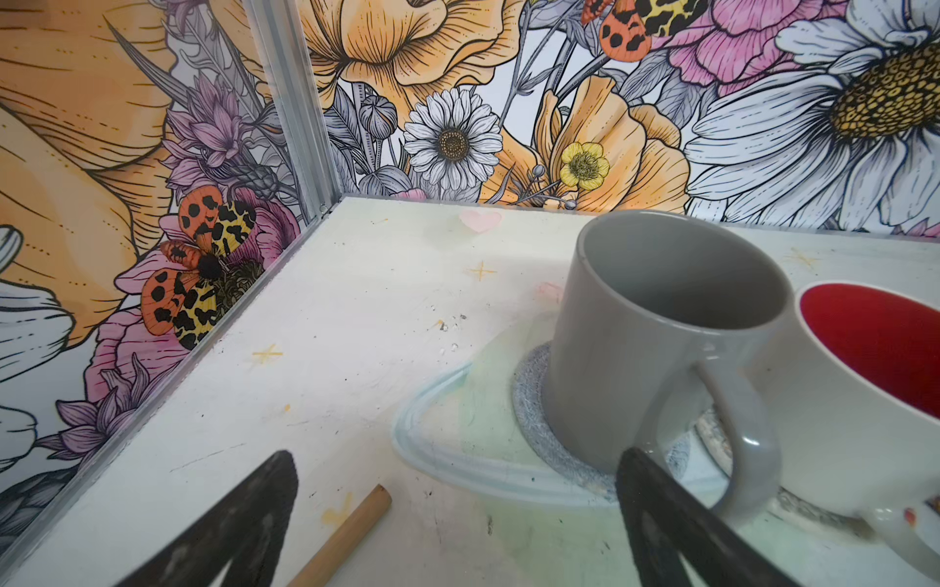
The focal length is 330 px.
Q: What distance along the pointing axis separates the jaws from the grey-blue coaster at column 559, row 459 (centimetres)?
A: 6.8 cm.
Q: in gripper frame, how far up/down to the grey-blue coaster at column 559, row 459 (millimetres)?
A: Down by 87 mm.
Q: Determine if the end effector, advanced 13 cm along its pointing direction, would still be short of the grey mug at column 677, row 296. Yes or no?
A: No.
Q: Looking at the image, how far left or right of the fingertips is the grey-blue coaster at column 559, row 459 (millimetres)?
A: Right by 62 mm.
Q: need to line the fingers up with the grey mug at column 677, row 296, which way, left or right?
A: Right.
